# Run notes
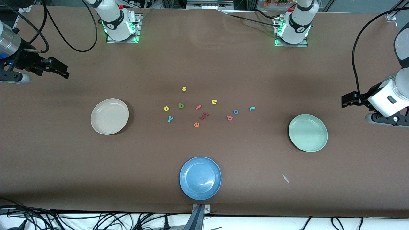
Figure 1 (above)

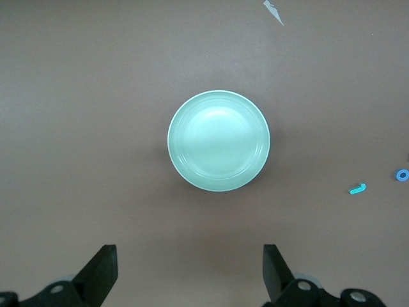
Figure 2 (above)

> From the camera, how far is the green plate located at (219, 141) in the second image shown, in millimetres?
approx. 496 mm
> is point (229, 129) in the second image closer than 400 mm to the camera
no
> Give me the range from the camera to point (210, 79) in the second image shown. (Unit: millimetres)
approx. 478 mm
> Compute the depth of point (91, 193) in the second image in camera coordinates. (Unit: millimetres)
approx. 544 mm
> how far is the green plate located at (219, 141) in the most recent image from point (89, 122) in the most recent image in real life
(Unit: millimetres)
approx. 271 mm
